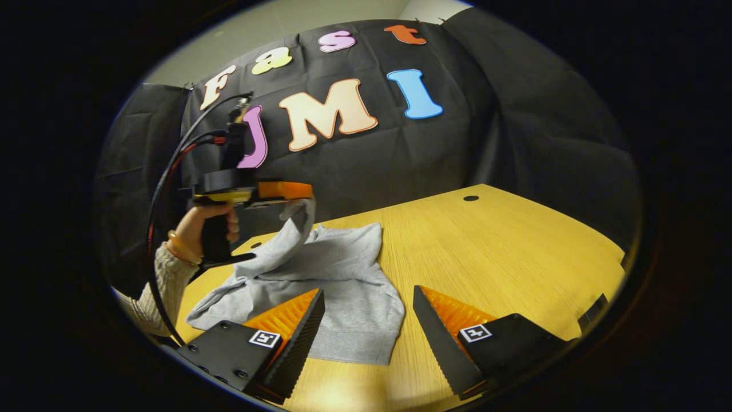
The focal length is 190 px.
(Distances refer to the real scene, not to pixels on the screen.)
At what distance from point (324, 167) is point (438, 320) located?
2.318 ft

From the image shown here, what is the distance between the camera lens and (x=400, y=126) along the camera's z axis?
2.106ft

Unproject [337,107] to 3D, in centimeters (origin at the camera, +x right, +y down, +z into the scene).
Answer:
(-11.5, -47.2, 62.3)

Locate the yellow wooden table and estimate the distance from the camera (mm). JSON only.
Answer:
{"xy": [514, 252], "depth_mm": 238}

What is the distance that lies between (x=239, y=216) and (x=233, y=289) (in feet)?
1.979

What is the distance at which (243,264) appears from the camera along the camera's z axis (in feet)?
1.176

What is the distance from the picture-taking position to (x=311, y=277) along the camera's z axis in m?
0.341

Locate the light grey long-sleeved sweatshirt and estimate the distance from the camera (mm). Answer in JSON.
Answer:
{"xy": [348, 286], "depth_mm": 296}

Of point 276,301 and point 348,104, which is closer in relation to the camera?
point 276,301

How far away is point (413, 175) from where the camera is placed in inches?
27.59

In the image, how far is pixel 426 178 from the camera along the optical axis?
27.66 inches

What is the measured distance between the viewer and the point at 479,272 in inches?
9.26

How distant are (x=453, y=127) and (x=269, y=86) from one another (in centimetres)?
87.3

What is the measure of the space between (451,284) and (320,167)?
64.9 cm

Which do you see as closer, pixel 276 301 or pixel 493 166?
pixel 276 301

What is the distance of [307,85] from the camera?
58.9cm

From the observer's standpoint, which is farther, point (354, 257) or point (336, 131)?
point (336, 131)

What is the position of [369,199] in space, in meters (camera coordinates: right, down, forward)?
(0.014, -0.049, 0.742)

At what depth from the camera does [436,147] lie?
66.1 cm
